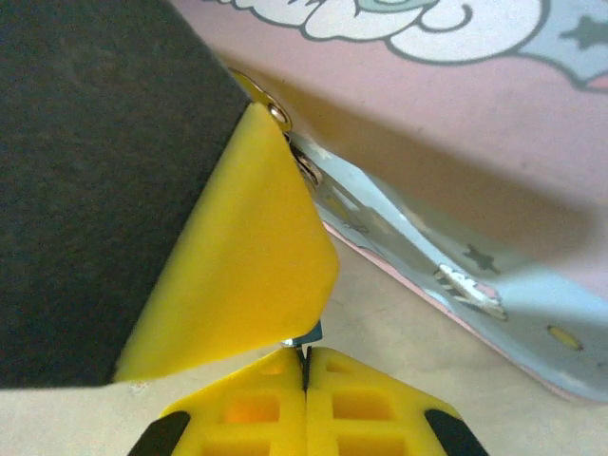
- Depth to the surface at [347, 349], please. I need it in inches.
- Approximately 4.4 in.
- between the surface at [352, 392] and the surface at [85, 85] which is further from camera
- The surface at [352, 392].
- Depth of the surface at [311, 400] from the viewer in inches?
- Approximately 2.6 in.
